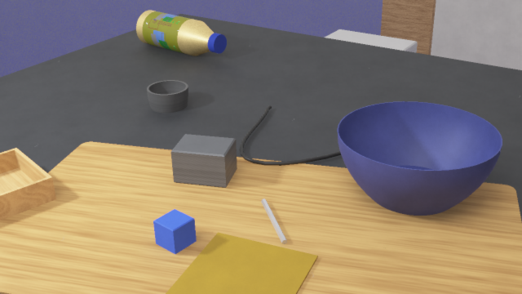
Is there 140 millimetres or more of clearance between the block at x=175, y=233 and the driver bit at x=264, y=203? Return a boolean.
false

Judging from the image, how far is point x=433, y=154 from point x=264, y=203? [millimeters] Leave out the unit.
191

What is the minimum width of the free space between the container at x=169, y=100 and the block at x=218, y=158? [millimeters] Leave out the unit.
150

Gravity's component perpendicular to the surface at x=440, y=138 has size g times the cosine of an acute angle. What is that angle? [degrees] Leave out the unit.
63

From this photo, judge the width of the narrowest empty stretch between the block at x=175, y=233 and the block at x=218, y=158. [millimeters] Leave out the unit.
83

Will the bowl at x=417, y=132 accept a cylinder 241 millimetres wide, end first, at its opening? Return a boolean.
false

